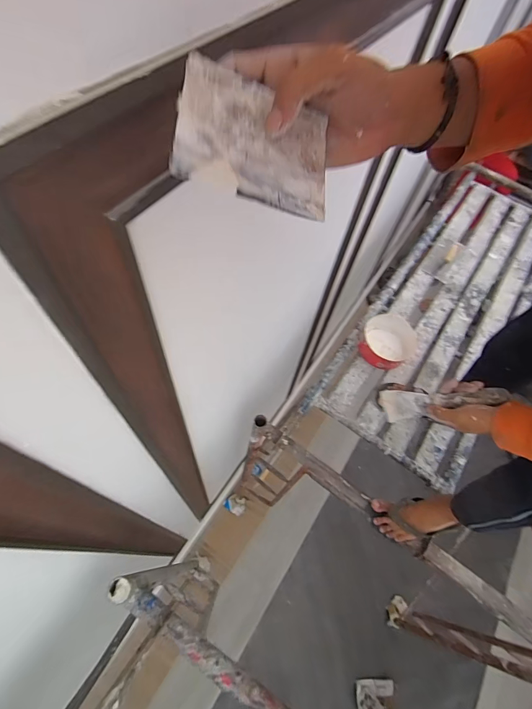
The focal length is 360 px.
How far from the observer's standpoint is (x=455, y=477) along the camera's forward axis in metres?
1.042

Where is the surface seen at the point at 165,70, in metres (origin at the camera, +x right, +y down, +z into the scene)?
(-0.077, -0.217, 0.276)

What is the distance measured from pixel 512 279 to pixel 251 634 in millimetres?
2271

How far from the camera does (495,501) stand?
71.5cm

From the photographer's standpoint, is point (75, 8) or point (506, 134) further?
point (506, 134)

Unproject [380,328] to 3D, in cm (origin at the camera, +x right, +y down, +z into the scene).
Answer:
(40.7, -9.2, 128.1)

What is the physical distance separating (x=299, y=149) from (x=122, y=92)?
131mm

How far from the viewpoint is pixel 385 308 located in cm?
134.7

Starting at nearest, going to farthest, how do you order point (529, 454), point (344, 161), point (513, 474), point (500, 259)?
point (344, 161) → point (529, 454) → point (513, 474) → point (500, 259)

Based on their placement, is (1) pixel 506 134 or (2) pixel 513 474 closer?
(1) pixel 506 134

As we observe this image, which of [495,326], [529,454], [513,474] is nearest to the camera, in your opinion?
[529,454]

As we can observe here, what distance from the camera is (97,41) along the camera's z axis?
234mm

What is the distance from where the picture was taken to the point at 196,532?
7.005 ft

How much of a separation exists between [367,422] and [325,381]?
0.182 metres

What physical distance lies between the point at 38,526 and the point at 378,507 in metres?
0.803

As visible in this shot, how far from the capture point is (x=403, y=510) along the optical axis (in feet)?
3.142

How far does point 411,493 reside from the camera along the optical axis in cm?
244.8

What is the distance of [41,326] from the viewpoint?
31.3cm

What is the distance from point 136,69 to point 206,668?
2.777ft

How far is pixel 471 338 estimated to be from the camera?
1.310 m

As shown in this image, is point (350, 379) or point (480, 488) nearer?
point (480, 488)

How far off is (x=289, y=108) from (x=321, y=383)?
96.8cm

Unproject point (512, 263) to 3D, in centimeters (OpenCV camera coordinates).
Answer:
(105.4, -39.1, 153.9)
